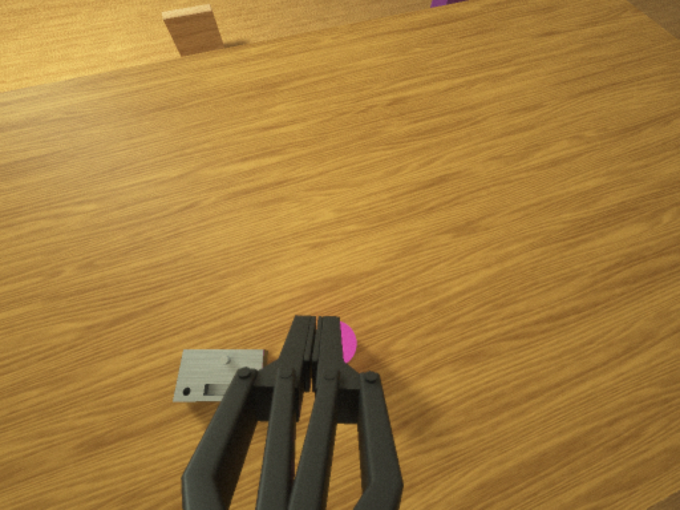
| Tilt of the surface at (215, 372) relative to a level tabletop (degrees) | 0 |
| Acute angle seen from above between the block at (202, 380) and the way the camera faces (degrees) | 87 |
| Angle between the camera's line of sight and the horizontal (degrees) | 67 |
